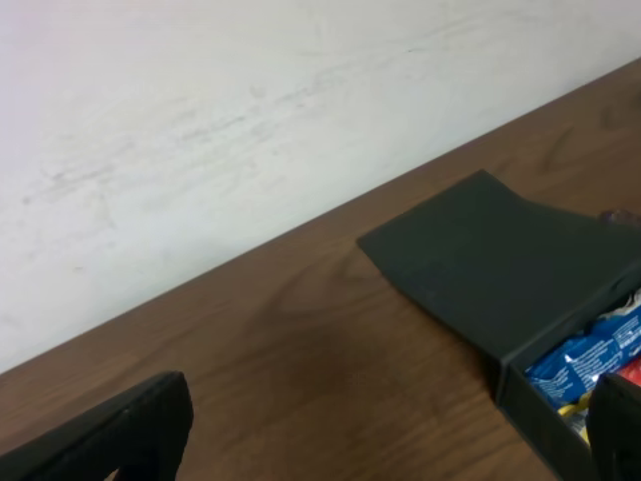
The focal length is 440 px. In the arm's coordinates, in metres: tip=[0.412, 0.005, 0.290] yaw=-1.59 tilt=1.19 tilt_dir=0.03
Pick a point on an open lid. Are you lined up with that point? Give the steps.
Open lid: pixel (502, 261)
Where the gripper would land if lowered vertically: below the image
Offset right in the image: about 0.091 m
Offset up in the image: about 0.244 m
Image right, in the arm's axes = (cos(yaw), sin(yaw)) = (cos(-1.59), sin(-1.59)) = (-0.019, -1.000)
Image up, in the arm's axes = (-sin(yaw), cos(yaw)) = (1.000, -0.019)
Move = offset right * image right + offset up * image up = 0.091 * (-0.019, -1.000) + 0.244 * (1.000, -0.019) = (0.242, -0.096) m
Goal = tip + move = (0.412, 0.005) + (0.242, -0.096) = (0.654, -0.091) m
Length of the move = sqrt(0.242^2 + (-0.096)^2) = 0.260 m
Lined up (within 0.02 m)? 0.260 >= 0.02, so no
